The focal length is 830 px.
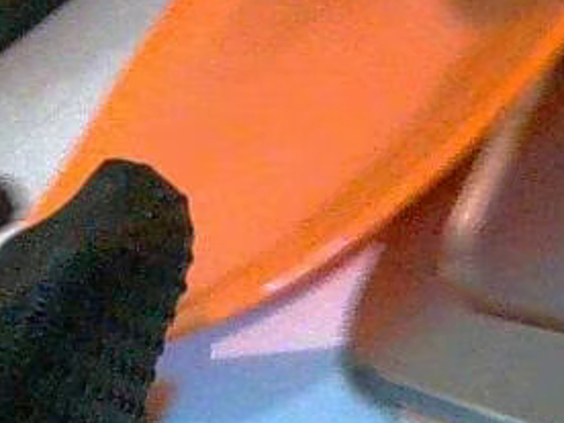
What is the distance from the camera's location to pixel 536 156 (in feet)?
0.542

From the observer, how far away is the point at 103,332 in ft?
0.262

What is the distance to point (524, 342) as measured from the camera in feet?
0.469

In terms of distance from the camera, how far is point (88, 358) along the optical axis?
7.7cm

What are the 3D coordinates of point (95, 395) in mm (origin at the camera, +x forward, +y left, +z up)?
(79, 16, -16)

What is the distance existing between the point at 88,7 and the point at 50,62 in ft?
0.139

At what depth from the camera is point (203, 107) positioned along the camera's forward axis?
296 millimetres

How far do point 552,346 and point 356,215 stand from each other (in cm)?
5.2

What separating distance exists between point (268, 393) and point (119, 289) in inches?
4.63

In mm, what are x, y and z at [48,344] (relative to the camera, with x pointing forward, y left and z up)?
(70, 18, -11)

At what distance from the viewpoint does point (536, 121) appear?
0.170m

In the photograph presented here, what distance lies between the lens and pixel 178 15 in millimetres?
342

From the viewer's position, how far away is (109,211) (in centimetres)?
8.9

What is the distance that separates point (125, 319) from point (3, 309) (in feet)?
0.048

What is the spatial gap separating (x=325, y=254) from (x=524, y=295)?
0.147 feet

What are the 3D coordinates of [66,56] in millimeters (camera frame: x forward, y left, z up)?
(496, 124, 92)

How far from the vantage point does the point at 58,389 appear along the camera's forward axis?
72mm
